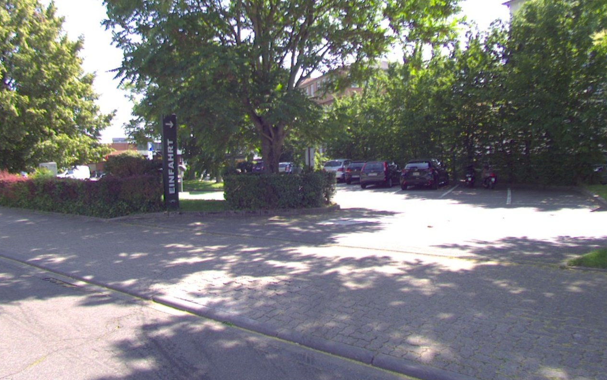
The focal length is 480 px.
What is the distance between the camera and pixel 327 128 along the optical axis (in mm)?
14888

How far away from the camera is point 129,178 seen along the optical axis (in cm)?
1345

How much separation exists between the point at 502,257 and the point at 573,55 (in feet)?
59.2

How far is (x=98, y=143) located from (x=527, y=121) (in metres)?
20.5

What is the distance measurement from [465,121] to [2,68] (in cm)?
2220

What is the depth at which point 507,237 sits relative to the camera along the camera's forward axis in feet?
28.9

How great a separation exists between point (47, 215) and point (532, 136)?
18.9m

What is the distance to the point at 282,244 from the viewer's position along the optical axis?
28.6ft

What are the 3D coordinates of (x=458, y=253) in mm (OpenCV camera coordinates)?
(2307, 913, 7442)

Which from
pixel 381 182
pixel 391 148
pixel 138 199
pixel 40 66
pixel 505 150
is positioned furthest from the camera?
pixel 391 148

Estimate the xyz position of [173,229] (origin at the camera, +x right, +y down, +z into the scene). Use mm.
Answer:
(-3045, 901, 10949)

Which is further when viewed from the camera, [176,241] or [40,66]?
[40,66]

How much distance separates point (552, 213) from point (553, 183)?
893 centimetres

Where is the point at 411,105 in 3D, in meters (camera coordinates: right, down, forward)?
(6.26, -4.80, 28.39)

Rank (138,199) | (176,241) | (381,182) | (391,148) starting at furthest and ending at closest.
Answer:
1. (391,148)
2. (381,182)
3. (138,199)
4. (176,241)

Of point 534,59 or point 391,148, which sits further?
point 391,148

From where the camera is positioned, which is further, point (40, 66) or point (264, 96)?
point (40, 66)

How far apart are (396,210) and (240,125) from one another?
564cm

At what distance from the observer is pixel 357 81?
2024cm

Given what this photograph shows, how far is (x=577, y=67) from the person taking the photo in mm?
21023

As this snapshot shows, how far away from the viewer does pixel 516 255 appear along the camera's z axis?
23.7 feet

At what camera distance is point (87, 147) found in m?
22.0

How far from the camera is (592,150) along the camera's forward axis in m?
19.4
